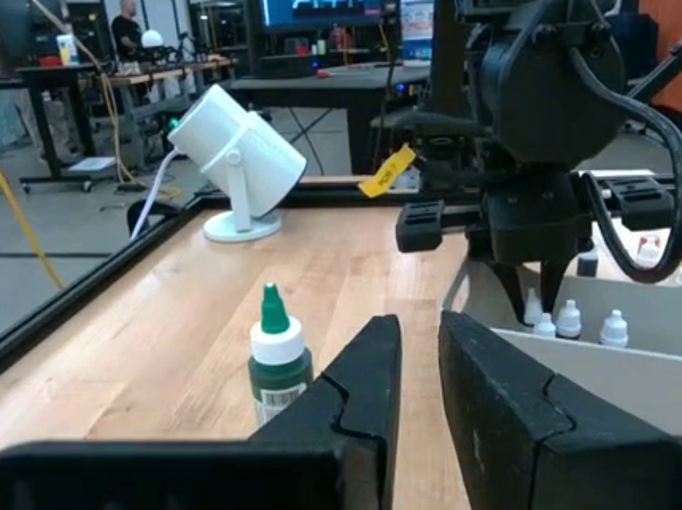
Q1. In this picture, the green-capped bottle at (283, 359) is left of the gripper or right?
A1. Left.

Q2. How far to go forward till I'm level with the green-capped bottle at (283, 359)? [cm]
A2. 12.7 cm.

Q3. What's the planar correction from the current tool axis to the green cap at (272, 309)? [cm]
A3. Left by 5.8 cm, down by 6.8 cm.

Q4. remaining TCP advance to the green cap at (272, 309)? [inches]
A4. 5.3 in.

